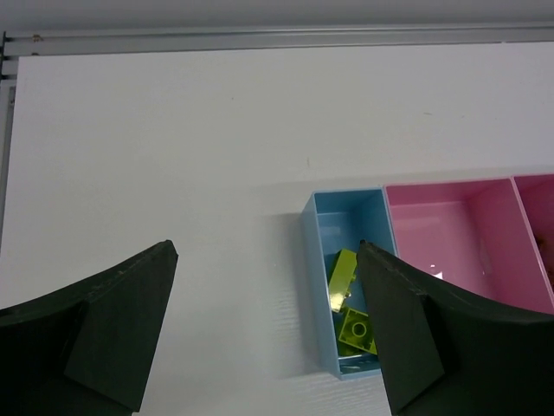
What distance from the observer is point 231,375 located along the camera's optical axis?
33.0 cm

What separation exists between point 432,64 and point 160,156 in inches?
16.11

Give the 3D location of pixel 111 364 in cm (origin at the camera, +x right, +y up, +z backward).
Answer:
(-4.7, -4.3, -9.4)

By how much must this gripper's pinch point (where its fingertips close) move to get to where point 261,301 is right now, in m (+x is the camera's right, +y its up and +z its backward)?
(-0.013, -0.079, -0.208)

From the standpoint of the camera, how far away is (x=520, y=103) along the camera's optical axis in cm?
49.5

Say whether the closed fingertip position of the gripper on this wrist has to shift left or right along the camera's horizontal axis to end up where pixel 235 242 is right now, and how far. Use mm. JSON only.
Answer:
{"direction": "left", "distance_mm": 42}

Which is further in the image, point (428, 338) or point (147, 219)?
point (147, 219)

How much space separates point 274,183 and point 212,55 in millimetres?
203

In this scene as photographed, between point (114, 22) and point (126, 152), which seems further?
point (114, 22)

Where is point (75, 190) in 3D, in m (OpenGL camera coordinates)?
(-0.226, 0.020, -0.371)

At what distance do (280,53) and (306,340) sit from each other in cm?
37.2

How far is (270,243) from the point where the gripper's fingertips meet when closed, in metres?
0.230

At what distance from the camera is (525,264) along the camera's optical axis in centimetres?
34.9

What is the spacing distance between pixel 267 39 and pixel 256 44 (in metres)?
0.019

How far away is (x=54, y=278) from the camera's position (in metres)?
0.339

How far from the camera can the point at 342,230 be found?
390 millimetres

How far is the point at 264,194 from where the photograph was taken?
397 millimetres

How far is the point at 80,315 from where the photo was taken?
0.079 meters

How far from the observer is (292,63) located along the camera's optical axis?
466mm

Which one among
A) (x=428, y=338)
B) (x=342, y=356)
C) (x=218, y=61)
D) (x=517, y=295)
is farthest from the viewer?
(x=218, y=61)

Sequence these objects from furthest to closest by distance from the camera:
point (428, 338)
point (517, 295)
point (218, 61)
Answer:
1. point (218, 61)
2. point (517, 295)
3. point (428, 338)

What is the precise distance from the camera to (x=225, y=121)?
422 millimetres

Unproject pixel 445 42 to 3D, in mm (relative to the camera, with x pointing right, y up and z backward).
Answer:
(259, 259, -526)

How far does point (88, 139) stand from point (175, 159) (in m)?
0.104

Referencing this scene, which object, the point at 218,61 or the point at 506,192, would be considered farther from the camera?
the point at 218,61

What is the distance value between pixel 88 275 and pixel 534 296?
45.5 centimetres

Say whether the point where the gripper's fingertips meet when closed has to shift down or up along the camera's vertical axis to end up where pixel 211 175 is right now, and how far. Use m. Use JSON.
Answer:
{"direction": "up", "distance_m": 0.057}
